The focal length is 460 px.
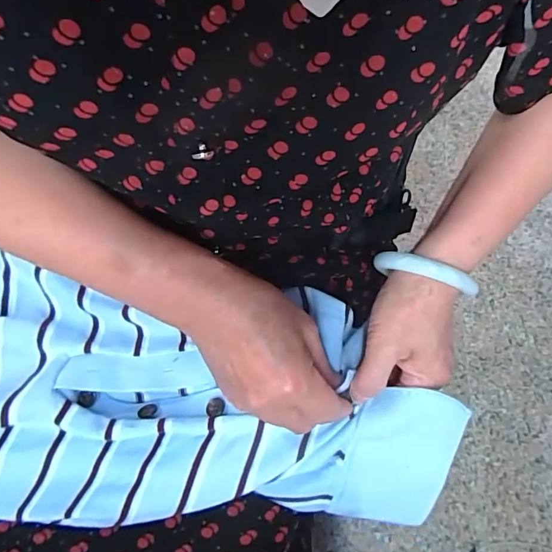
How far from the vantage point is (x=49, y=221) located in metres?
0.262

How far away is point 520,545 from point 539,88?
936mm

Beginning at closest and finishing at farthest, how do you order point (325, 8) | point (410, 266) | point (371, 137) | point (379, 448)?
1. point (325, 8)
2. point (371, 137)
3. point (410, 266)
4. point (379, 448)

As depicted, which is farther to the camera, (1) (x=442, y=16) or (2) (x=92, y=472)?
(2) (x=92, y=472)

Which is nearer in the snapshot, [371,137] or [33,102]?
[33,102]

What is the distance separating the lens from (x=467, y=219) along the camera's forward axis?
270mm

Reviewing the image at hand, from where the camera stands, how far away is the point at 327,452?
317 millimetres

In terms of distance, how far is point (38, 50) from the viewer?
17.8cm

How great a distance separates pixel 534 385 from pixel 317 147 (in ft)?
3.101

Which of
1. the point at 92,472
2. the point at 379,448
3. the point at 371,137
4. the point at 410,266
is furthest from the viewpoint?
the point at 92,472

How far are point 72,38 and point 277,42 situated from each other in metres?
0.077

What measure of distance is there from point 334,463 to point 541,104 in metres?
0.268

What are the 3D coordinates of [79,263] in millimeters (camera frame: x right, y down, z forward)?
(-107, -8, 269)

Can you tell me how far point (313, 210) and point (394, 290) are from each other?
0.072 m

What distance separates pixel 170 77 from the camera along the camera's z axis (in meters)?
0.195

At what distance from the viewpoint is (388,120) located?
217mm

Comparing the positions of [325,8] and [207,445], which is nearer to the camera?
[325,8]

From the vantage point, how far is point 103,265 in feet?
0.877

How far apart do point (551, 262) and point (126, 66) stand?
1.090m

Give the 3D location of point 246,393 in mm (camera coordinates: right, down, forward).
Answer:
(-15, 65, 267)

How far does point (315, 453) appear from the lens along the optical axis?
1.037ft

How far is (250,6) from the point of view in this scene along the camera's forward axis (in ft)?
0.575

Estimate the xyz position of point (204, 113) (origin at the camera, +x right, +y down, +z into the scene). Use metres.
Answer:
(-0.031, -0.073, 0.206)
